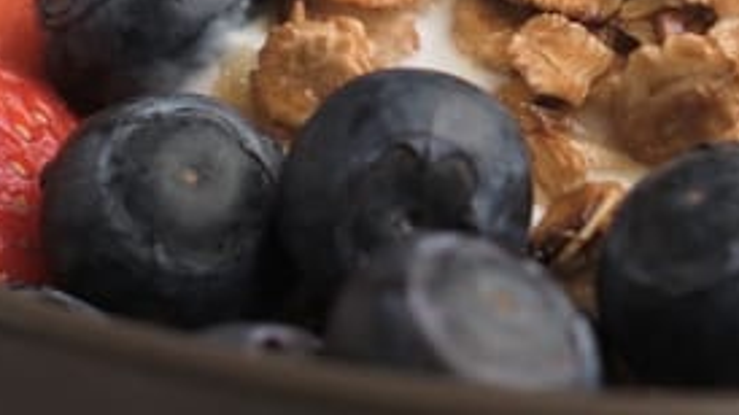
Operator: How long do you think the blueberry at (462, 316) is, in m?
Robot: 0.015 m.
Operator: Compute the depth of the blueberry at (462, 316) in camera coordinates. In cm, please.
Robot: 20.4 cm.
